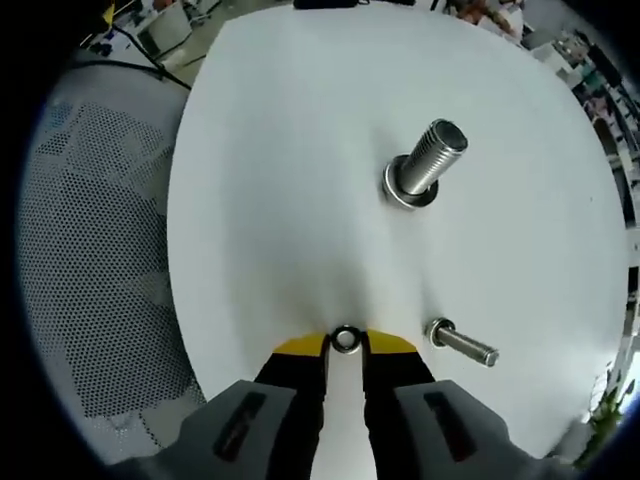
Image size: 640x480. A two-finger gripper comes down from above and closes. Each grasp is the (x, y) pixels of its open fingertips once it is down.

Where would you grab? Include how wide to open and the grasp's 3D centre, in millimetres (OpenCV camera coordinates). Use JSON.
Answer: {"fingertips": [[384, 139], [458, 194]], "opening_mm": 51, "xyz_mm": [49, -40, 103]}

